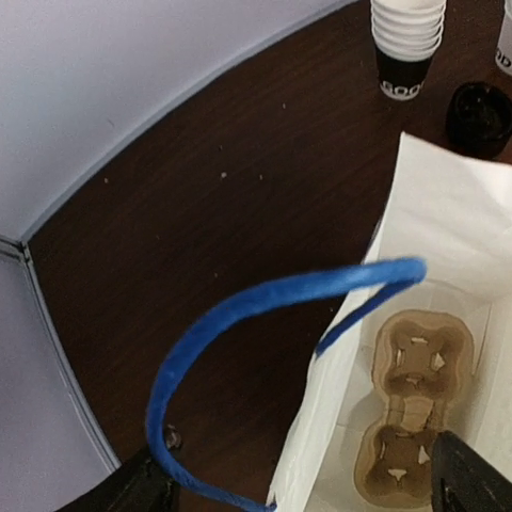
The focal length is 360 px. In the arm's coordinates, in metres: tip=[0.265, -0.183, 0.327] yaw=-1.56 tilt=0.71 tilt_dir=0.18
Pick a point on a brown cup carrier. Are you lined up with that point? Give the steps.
Brown cup carrier: at (414, 411)
Going straight down, the gripper lands at: (345, 385)
Error right in the picture ≈ 0.074 m
Error up in the picture ≈ -0.027 m
Picture right, in the arm's axes = (cos(yaw), sin(yaw)) = (cos(-1.56), sin(-1.56)) = (0.011, -1.000)
Picture up, in the arm's axes = (-sin(yaw), cos(yaw)) = (1.000, 0.011)
Move = error right × picture right + error up × picture up = 0.074 × (0.011, -1.000) + (-0.027) × (1.000, 0.011) = (-0.026, -0.074) m
Target = tip + move = (0.265, -0.183) + (-0.026, -0.074) = (0.239, -0.257) m
Distance to move = √((-0.026)² + (-0.074)²) = 0.078 m
Lined up (within 0.02 m)? 0.078 ≥ 0.02, so no
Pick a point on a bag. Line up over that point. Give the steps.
Bag: at (486, 229)
Going straight down, the gripper lands at: (345, 385)
Error right in the picture ≈ 0.100 m
Error up in the picture ≈ 0.106 m
Picture right, in the arm's axes = (cos(yaw), sin(yaw)) = (cos(-1.56), sin(-1.56)) = (0.011, -1.000)
Picture up, in the arm's axes = (-sin(yaw), cos(yaw)) = (1.000, 0.011)
Move = error right × picture right + error up × picture up = 0.100 × (0.011, -1.000) + 0.106 × (1.000, 0.011) = (0.107, -0.099) m
Target = tip + move = (0.265, -0.183) + (0.107, -0.099) = (0.372, -0.282) m
Distance to move = √(0.107² + (-0.099)²) = 0.146 m
Lined up already (within 0.02 m)? 0.146 ≥ 0.02, so no
